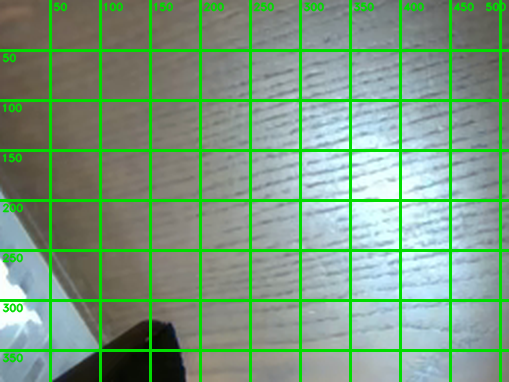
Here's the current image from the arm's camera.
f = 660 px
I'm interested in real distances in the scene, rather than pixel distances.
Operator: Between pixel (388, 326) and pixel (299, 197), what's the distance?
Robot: 7.2 cm
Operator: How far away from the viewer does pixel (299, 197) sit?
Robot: 25.3 cm
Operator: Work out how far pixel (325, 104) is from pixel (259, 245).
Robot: 7.1 cm
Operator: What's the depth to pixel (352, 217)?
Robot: 25.2 cm
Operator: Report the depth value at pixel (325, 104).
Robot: 22.8 cm
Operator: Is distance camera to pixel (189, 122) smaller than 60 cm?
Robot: Yes
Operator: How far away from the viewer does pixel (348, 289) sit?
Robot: 27.2 cm
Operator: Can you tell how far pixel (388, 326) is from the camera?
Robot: 27.7 cm
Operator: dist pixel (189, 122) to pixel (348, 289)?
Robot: 9.4 cm
